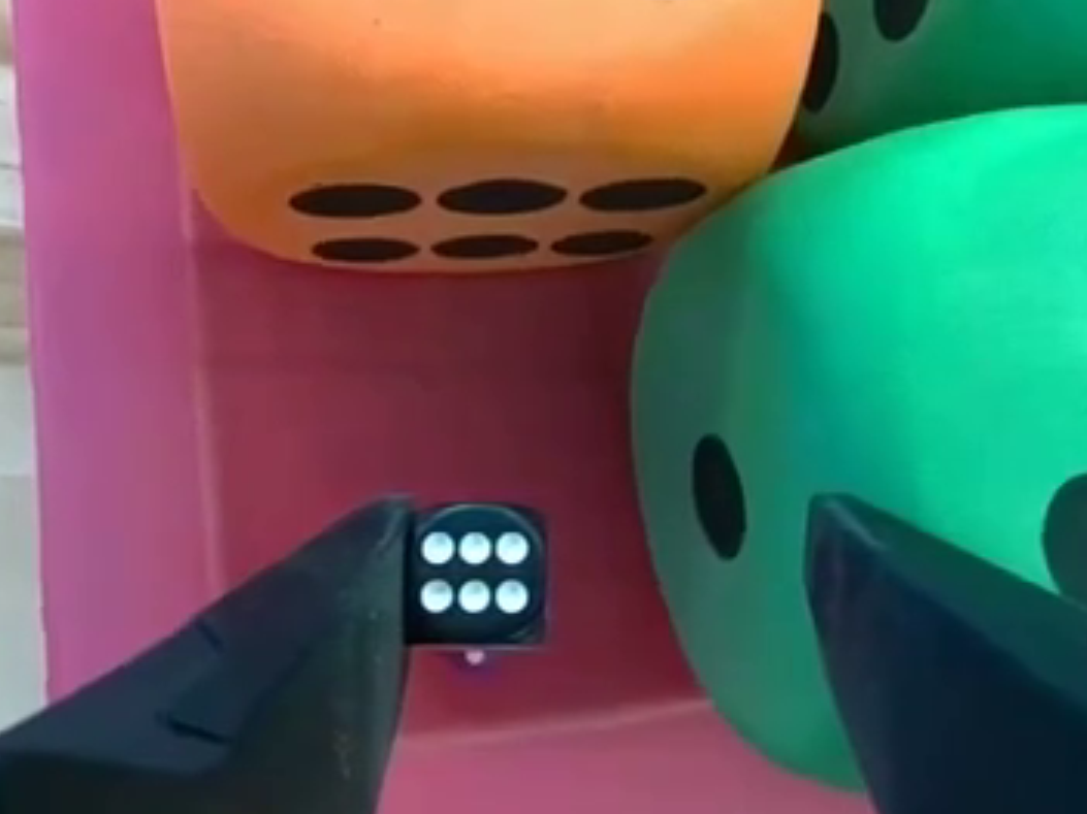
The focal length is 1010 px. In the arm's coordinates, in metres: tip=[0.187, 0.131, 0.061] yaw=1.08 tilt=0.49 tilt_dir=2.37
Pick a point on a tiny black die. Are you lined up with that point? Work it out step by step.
Tiny black die: at (481, 574)
Spot straight below the gripper: (523, 507)
Offset right in the image ≈ -0.016 m
Offset up in the image ≈ -0.004 m
Image right, in the arm's axes = (cos(yaw), sin(yaw)) = (cos(1.08), sin(1.08)) = (0.471, 0.882)
Image up, in the arm's axes = (-sin(yaw), cos(yaw)) = (-0.882, 0.471)
Move = offset right · image right + offset up · image up = -0.016 · (0.471, 0.882) + (-0.004) · (-0.882, 0.471) = (-0.004, -0.016) m
New position = tip + move = (0.187, 0.131) + (-0.004, -0.016) = (0.183, 0.115) m
Length of the move = √((-0.004)² + (-0.016)²) = 0.016 m
Lined up (within 0.02 m)? 0.016 < 0.02, so yes
